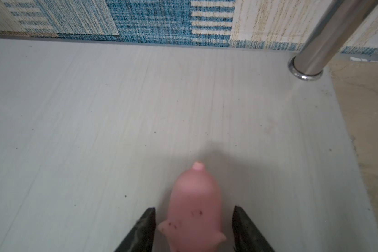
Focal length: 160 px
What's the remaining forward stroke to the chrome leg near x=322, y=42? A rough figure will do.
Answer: 73 mm ahead.
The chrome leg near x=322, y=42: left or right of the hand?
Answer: right
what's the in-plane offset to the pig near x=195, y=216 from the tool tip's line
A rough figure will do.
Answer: The move is 1 mm to the right and 16 mm up.
